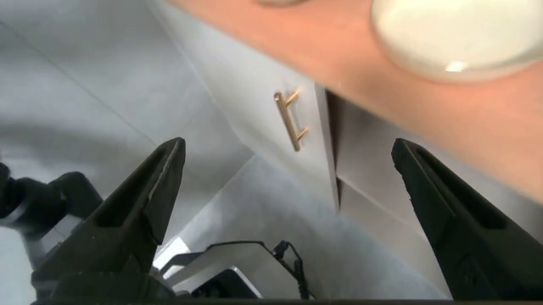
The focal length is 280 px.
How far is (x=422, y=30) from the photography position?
0.237m

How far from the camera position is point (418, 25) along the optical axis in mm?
240

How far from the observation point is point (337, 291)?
0.694 m

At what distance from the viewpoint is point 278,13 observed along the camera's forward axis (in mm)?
297

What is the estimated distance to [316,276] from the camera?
0.722 m

